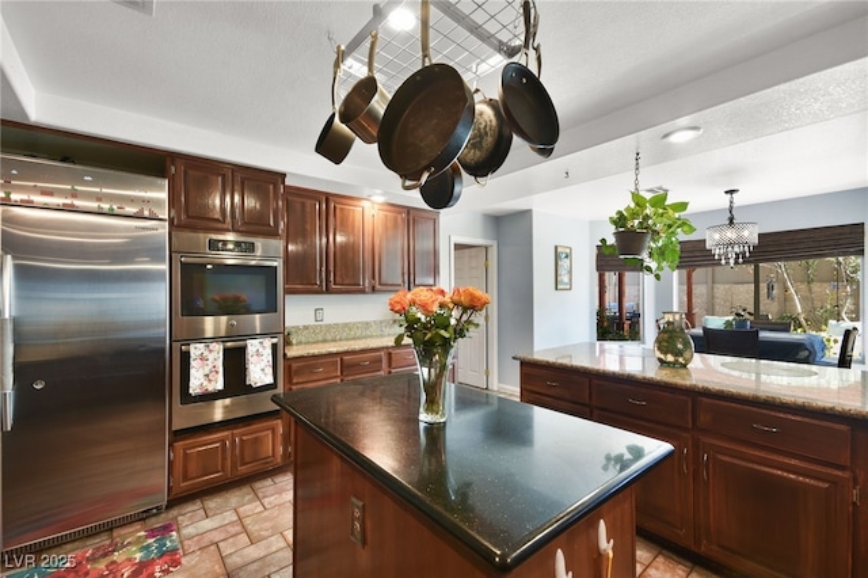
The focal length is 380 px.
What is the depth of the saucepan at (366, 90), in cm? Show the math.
Endpoints: (377, 32), (349, 130)
Actual span ≈ 33.2 cm
Span in the image = sqrt((377 - 349)^2 + (130 - 32)^2) = 102 px
Depth = focal length * actual span / span in the image = 380 * 33.2 / 102 = 123.7 cm
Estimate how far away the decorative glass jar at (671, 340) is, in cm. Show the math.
Endpoints: (674, 311), (674, 367)
Actual span ≈ 33.1 cm
Span in the image = 367 - 311 = 56 px
Depth = focal length * actual span / span in the image = 380 * 33.1 / 56 = 224.6 cm
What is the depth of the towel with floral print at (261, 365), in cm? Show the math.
Endpoints: (259, 338), (260, 387)
Actual span ≈ 36.2 cm
Span in the image = sqrt((260 - 259)^2 + (387 - 338)^2) = 49 px
Depth = focal length * actual span / span in the image = 380 * 36.2 / 49 = 280.7 cm
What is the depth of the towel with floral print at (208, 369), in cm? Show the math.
Endpoints: (206, 342), (205, 394)
Actual span ≈ 35.8 cm
Span in the image = sqrt((206 - 205)^2 + (394 - 342)^2) = 52 px
Depth = focal length * actual span / span in the image = 380 * 35.8 / 52 = 261.6 cm
